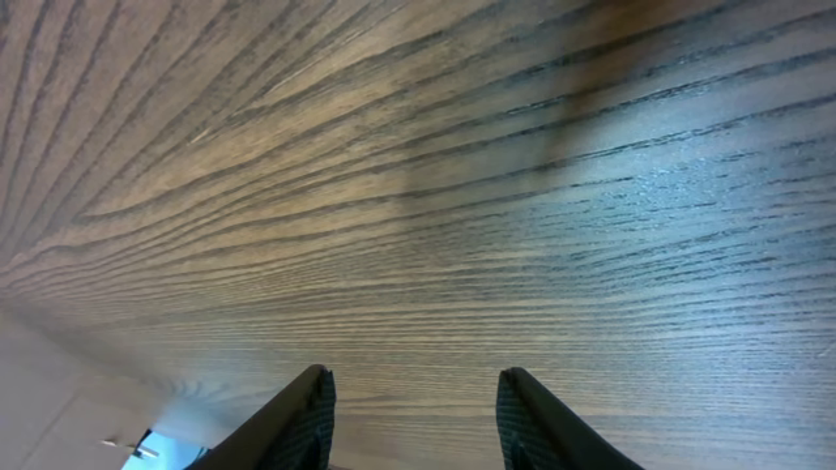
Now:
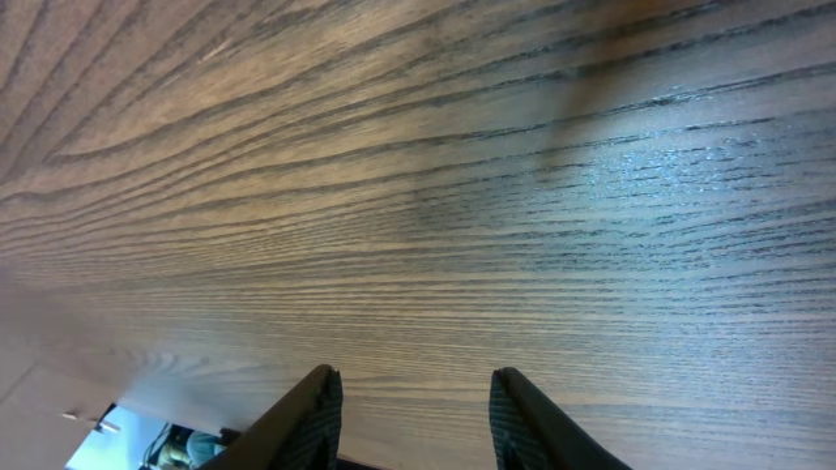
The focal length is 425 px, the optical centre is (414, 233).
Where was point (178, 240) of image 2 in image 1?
[189, 282]
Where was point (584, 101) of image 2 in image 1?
[488, 167]
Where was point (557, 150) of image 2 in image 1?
[477, 204]
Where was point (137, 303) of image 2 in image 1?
[161, 336]
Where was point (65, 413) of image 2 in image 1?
[105, 440]
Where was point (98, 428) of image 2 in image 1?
[137, 454]
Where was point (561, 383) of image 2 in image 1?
hidden
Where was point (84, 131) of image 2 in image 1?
[103, 197]
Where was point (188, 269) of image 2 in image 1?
[201, 306]
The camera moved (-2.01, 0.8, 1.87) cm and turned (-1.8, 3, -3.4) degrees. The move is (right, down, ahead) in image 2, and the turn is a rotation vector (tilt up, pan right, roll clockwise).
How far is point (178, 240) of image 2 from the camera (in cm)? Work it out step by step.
Same point in image 1: (189, 282)
Lens distortion: small
With the camera's turn undone = (189, 282) rotated by (1.8, -3, 3.4) degrees = (158, 255)
Disparity in x = 158 - 178 = -20 px
Pixels from centre = 158 - 414 = -256 px
Depth = (focal length * move right - pixels from centre * move ahead) / disparity = (425 * (-2.01) - (-256) * 1.87) / (-20) = (-854.25 - (-478.72)) / (-20) = -375.53 / (-20) = 18.8 cm
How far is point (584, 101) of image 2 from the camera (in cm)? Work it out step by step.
Same point in image 1: (488, 167)
Lens distortion: small
With the camera's turn undone = (488, 167) rotated by (1.8, -3, 3.4) degrees = (470, 158)
Disparity in x = 470 - 584 = -114 px
Pixels from centre = 470 - 414 = 56 px
Depth = (focal length * move right - pixels from centre * move ahead) / disparity = (425 * (-2.01) - 56 * 1.87) / (-114) = (-854.25 - 104.72) / (-114) = -958.97 / (-114) = 8.4 cm
